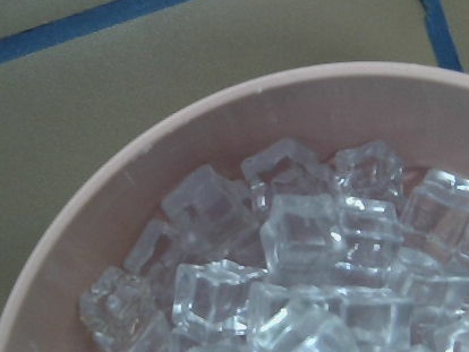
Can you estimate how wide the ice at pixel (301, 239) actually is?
Just about 1.0 inches.
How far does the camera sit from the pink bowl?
The depth is 6.0 inches.
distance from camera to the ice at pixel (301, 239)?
6.8 inches or so.
